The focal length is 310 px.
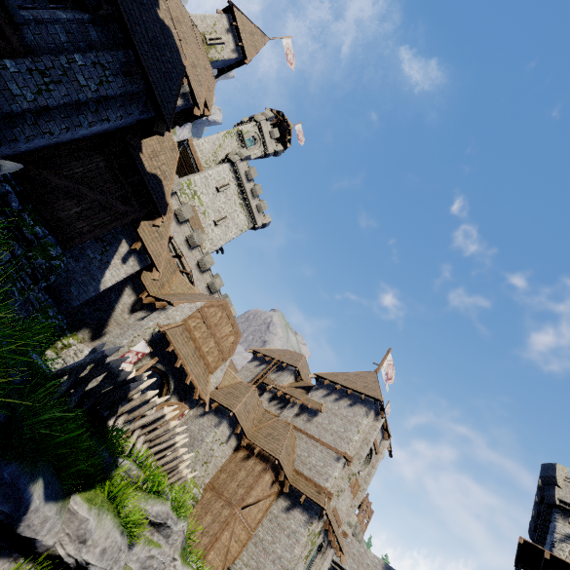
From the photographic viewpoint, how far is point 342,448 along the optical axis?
24019 millimetres

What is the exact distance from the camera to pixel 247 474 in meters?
21.1

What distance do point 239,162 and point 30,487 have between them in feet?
142

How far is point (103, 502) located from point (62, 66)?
1065cm

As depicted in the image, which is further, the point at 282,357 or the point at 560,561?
the point at 282,357

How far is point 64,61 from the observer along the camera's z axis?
24.7ft

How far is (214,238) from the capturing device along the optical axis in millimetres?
42813

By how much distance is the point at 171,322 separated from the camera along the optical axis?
690 inches

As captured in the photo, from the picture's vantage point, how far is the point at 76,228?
10.9m

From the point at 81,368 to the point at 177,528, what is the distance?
5.90 metres

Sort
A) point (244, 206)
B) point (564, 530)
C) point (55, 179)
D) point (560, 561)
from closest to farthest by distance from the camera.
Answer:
1. point (55, 179)
2. point (560, 561)
3. point (564, 530)
4. point (244, 206)

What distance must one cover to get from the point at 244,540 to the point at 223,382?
10.0 metres

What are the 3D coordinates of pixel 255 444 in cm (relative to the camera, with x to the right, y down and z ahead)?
(-201, 1122, 2237)

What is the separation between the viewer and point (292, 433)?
2518 cm

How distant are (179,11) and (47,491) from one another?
2095 cm

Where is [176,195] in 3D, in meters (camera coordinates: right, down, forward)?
(-11.12, -9.29, 32.18)

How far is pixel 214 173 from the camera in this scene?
136 ft

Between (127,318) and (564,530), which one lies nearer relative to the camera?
(127,318)

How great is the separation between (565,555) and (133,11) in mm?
38402

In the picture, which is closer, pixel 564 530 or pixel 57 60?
pixel 57 60

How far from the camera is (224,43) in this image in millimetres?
24051

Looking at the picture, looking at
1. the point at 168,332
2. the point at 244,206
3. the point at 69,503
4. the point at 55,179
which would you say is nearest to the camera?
the point at 69,503

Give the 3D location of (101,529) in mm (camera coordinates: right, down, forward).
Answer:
(-4308, 5767, 7645)
